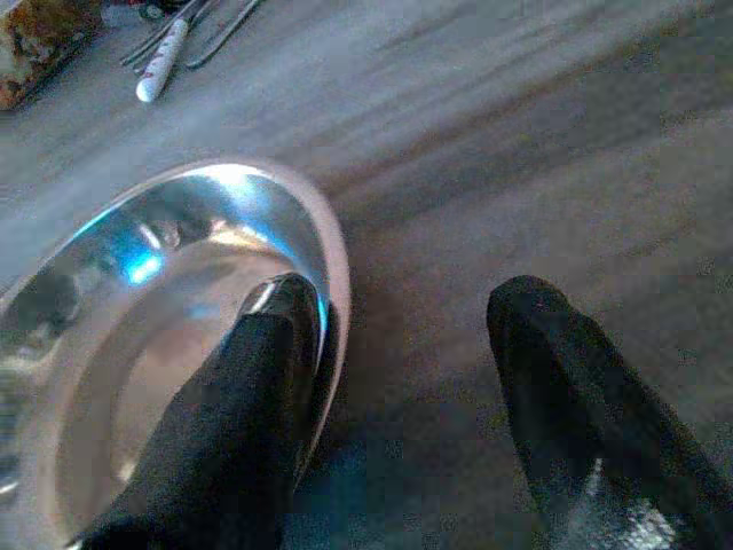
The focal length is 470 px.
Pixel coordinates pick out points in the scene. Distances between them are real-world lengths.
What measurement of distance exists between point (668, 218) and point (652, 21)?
7.8 cm

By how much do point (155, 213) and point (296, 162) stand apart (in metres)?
0.06

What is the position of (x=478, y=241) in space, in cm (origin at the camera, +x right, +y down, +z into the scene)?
(3.1, -0.7, 12.5)

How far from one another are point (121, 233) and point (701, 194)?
183 millimetres

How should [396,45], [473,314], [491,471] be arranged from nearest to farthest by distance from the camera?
[491,471] < [473,314] < [396,45]

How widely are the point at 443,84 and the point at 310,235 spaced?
7.9cm

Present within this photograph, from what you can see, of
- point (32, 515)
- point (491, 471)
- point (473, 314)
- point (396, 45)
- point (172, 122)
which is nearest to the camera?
point (491, 471)

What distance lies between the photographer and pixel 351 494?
0.10m

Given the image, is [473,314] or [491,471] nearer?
[491,471]

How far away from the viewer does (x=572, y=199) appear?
0.396 feet

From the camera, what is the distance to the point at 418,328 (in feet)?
0.38

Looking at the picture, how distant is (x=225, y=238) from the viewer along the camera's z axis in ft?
0.57

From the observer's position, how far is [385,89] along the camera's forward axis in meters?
0.18

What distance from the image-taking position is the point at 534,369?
0.08 m

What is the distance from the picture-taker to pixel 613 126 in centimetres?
12.8

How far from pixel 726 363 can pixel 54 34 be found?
1.578 feet

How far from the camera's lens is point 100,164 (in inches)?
10.01

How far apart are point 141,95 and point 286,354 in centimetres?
25.9

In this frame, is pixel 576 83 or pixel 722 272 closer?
pixel 722 272

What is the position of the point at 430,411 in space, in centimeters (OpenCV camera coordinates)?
(1.5, 3.2, 10.3)

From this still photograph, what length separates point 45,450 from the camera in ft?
0.50

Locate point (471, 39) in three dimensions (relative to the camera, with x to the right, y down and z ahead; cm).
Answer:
(4.1, -8.7, 17.8)

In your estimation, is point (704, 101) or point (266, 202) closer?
point (704, 101)
